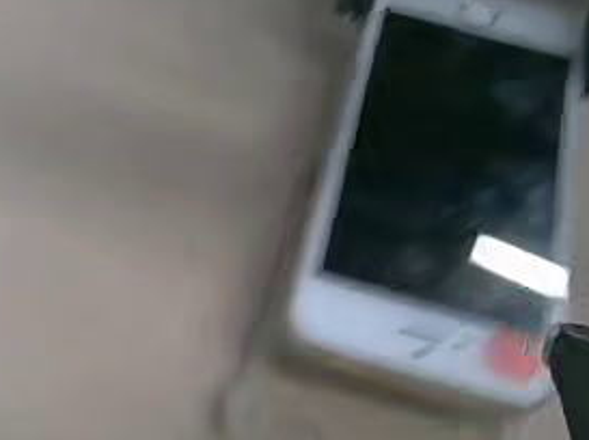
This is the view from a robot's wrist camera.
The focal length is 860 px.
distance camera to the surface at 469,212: 20.4 centimetres
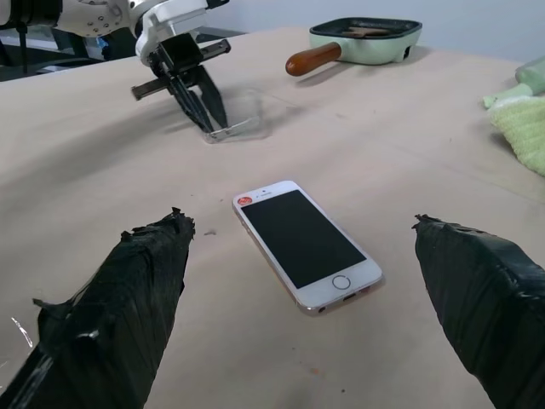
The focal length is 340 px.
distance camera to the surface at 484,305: 6.7 centimetres
